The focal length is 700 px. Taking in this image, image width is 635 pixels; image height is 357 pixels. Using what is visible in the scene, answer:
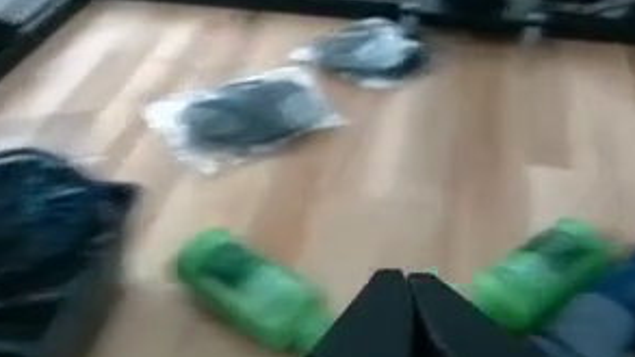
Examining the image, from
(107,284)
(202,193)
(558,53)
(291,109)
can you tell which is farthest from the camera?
(558,53)

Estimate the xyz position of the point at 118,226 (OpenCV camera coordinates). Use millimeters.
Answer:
(-98, 24, 350)

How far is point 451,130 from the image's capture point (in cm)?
52.3

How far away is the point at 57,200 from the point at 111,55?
0.290 meters

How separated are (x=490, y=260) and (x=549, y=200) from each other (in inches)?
3.02

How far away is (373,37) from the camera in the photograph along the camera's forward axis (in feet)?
2.061

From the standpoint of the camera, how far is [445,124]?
1.745ft

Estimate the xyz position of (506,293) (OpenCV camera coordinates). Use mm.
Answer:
(96, 59, 354)

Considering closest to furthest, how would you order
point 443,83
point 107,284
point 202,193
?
point 107,284
point 202,193
point 443,83

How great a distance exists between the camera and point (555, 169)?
0.485m

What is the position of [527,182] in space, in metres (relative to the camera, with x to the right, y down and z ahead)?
(0.143, 0.003, 0.473)

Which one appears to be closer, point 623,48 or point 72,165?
point 72,165

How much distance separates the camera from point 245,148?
501 mm

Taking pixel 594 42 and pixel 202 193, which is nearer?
pixel 202 193

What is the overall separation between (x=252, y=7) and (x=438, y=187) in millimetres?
327

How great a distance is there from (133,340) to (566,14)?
0.484 metres

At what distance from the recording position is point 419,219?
1.446ft

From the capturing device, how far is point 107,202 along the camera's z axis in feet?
1.216

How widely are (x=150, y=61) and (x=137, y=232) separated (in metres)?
0.229

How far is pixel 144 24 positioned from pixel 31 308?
1.218 feet

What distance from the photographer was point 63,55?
24.62 inches

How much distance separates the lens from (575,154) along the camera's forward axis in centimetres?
50.0
